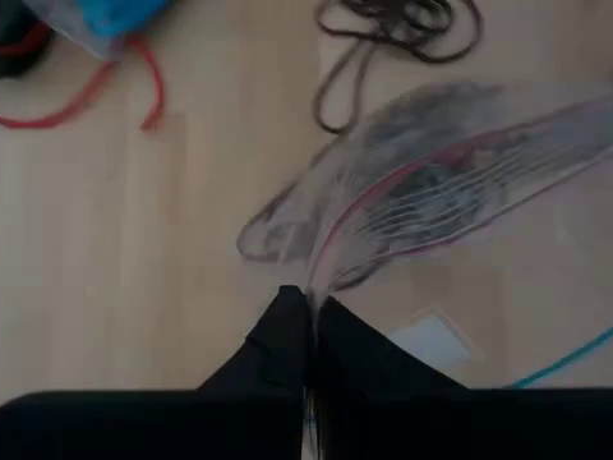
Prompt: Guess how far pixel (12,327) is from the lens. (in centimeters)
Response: 24.6 centimeters from the camera.

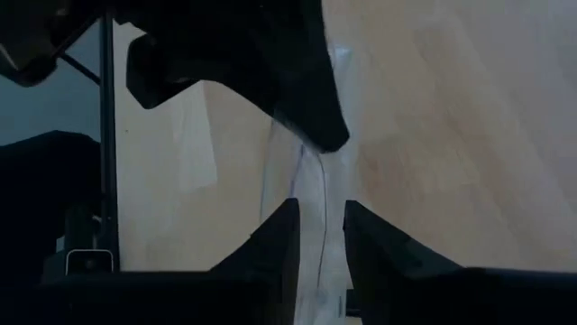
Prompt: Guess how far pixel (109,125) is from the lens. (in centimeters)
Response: 34.2 centimeters from the camera.

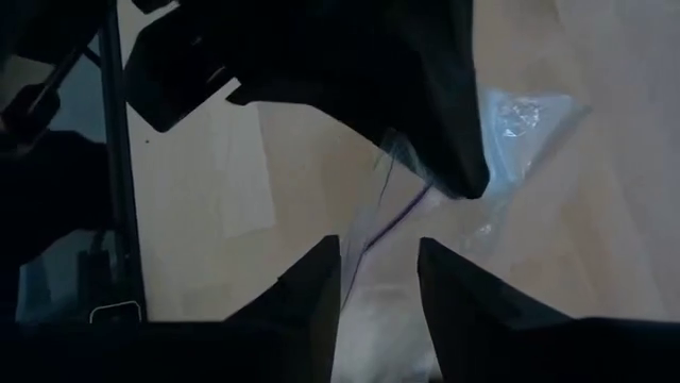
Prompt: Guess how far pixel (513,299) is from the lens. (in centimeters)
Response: 6.4 centimeters from the camera.

